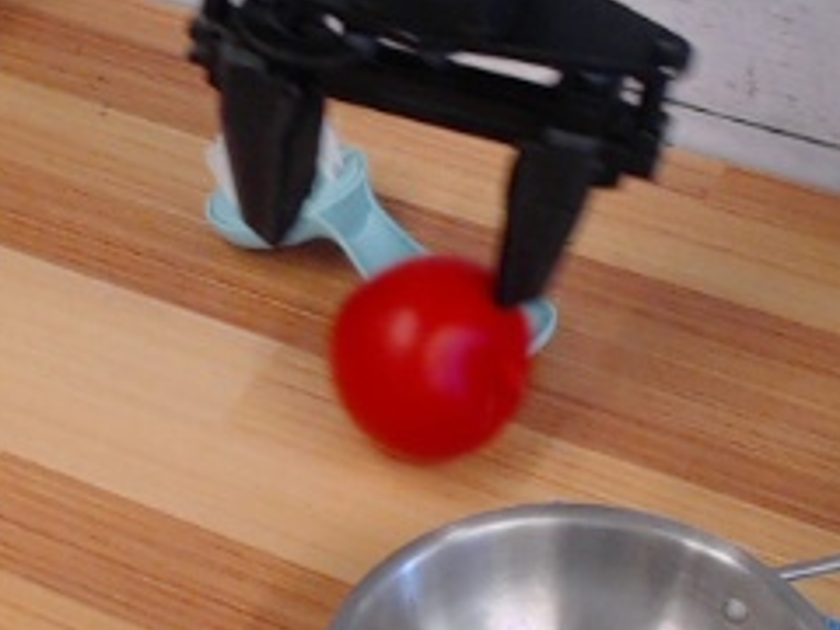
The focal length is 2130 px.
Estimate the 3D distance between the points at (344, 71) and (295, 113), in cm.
1.7
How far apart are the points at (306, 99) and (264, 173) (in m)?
0.018
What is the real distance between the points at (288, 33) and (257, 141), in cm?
2.3
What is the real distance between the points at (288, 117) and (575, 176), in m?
0.062
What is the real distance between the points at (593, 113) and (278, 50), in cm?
6.5
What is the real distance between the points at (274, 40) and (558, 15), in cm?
5.7
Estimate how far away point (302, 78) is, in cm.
43.4
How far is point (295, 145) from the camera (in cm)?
44.9
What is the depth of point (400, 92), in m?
0.427
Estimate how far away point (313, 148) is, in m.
0.466
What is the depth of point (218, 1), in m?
0.431
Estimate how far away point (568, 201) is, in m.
0.419
